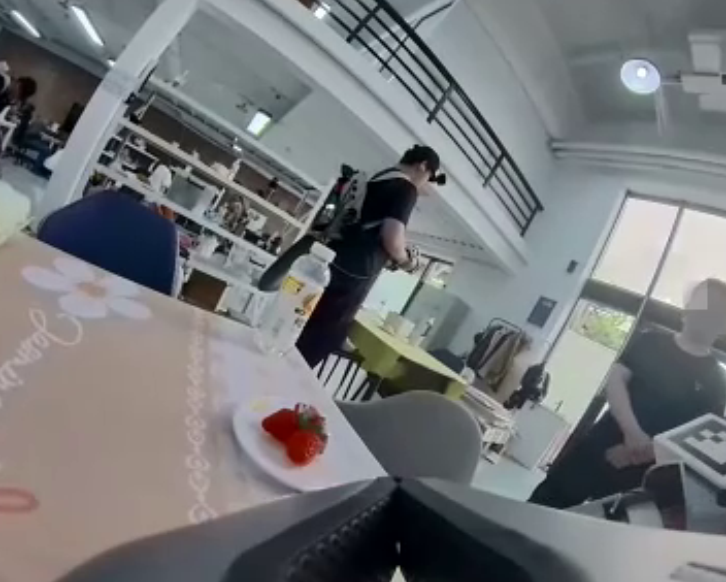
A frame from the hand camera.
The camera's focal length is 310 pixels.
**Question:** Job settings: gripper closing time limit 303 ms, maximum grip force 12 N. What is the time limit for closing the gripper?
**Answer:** 303 ms

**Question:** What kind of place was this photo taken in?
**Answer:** It was taken indoors in a large, high-ceilinged workspace with shelves, tables and an upper railing.

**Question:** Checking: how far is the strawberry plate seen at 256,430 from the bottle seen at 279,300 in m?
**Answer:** 0.25 m

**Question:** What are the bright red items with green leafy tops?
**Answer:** They are strawberries.

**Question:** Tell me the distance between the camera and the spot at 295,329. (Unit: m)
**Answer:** Roughly 0.49 m from the viewpoint.

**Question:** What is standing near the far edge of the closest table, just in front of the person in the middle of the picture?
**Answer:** It is a clear plastic bottle with a yellowish label.

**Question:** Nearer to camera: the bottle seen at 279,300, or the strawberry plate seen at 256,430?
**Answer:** The strawberry plate is closer.

